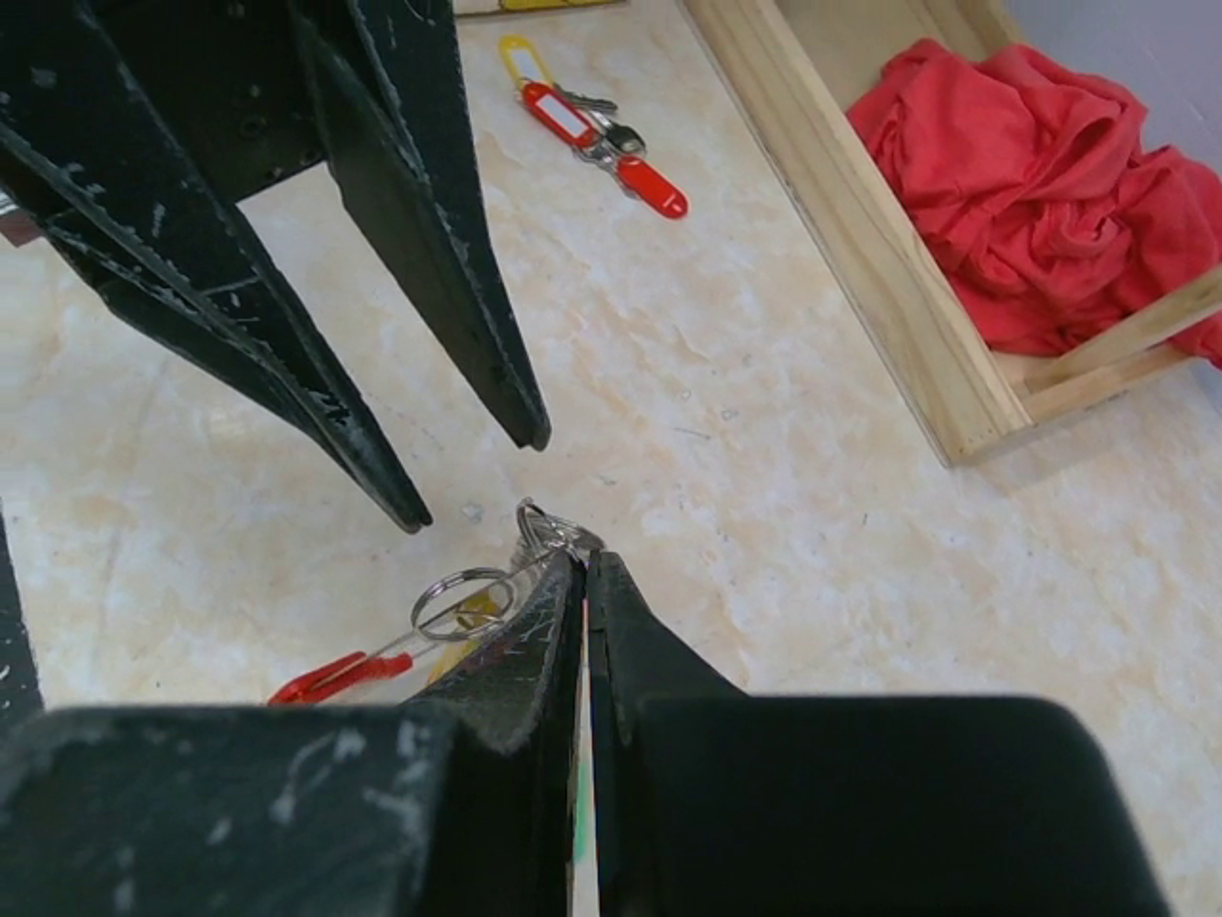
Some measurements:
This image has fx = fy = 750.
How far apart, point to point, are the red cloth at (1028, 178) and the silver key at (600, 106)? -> Close to 25.0 centimeters.
